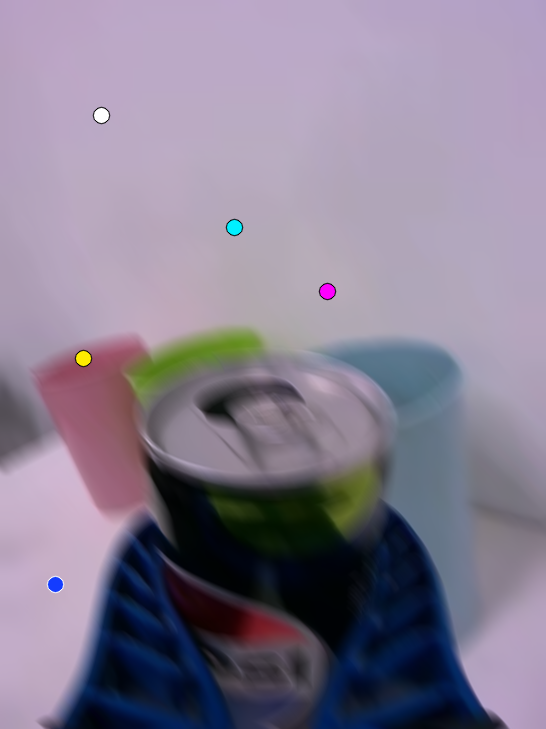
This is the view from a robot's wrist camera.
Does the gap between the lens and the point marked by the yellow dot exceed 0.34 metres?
yep
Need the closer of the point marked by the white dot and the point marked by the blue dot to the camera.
the point marked by the blue dot
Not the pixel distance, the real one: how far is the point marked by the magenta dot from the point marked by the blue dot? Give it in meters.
approx. 0.484 metres
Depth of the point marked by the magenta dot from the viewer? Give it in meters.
approx. 0.501 metres
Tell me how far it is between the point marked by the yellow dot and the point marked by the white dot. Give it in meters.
approx. 0.364 metres
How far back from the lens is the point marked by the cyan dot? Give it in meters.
approx. 0.559 metres
